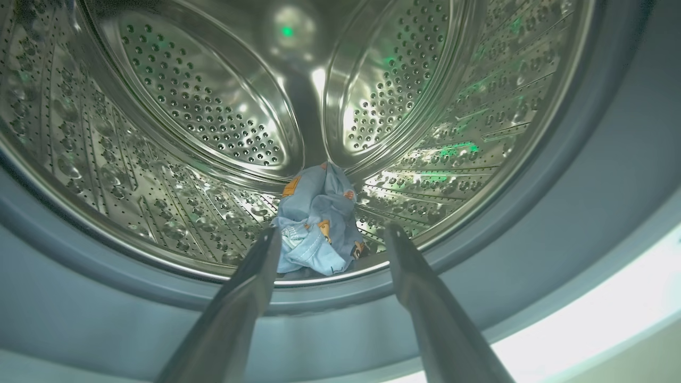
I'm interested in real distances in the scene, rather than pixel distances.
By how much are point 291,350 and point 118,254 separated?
5.51 inches

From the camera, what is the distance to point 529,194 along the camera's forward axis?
149 millimetres

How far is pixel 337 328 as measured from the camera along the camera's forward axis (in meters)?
0.195

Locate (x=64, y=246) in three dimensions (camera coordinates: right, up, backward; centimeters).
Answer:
(-16.4, -3.7, -14.8)

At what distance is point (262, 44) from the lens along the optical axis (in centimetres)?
32.0

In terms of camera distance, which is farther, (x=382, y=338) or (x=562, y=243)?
(x=382, y=338)

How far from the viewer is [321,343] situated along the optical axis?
18.6 cm

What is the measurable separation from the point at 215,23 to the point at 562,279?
0.382 metres

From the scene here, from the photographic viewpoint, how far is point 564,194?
0.431 ft

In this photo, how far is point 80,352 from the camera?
0.120 metres

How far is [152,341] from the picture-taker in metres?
0.152

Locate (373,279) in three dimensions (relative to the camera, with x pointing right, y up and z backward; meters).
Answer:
(0.028, -0.080, -0.219)

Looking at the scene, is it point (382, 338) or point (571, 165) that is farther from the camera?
point (382, 338)

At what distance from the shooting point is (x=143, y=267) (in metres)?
0.189

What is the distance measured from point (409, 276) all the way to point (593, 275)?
11.0cm

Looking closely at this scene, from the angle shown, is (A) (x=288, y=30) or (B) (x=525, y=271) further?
(A) (x=288, y=30)

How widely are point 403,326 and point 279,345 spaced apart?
0.291 feet
